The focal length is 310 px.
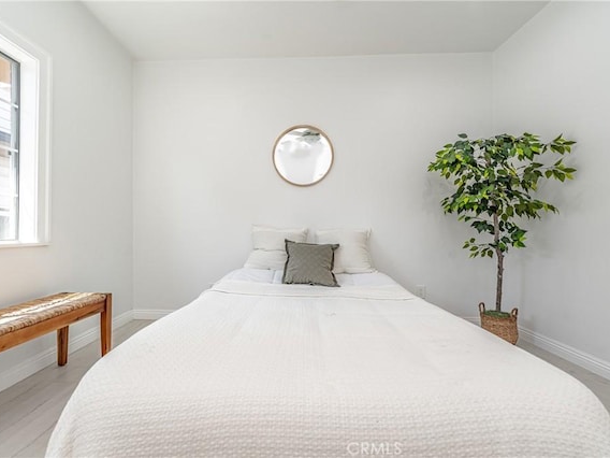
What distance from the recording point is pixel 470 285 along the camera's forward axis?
3.20m

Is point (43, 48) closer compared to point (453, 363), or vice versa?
point (453, 363)

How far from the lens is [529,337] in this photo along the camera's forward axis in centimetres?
276

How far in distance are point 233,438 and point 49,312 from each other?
144 cm

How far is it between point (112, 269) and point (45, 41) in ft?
5.99

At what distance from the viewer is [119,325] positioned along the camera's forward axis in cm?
290

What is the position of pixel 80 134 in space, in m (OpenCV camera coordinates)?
(-1.79, -0.75, 2.40)

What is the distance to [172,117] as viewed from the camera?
126 inches

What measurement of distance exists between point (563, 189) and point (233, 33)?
2994 millimetres

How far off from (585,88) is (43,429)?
384 centimetres

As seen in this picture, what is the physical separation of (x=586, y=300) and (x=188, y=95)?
3824 millimetres

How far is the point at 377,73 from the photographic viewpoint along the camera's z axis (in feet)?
10.5

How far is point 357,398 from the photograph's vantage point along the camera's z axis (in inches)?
33.6

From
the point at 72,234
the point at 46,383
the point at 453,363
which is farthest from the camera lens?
the point at 72,234

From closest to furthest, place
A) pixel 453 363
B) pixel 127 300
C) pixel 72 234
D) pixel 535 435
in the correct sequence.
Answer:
pixel 535 435 → pixel 453 363 → pixel 72 234 → pixel 127 300

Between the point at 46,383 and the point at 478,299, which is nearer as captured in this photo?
the point at 46,383

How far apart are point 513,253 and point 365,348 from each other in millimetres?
2488

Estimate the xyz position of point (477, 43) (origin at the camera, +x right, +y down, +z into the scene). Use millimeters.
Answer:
(1632, -1761, 3026)

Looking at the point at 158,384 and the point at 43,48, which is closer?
the point at 158,384

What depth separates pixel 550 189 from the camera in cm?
255

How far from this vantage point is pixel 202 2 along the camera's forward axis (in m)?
2.39

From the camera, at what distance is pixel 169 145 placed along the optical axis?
319 centimetres

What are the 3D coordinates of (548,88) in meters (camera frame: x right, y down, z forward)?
(1.95, -1.13, 2.58)
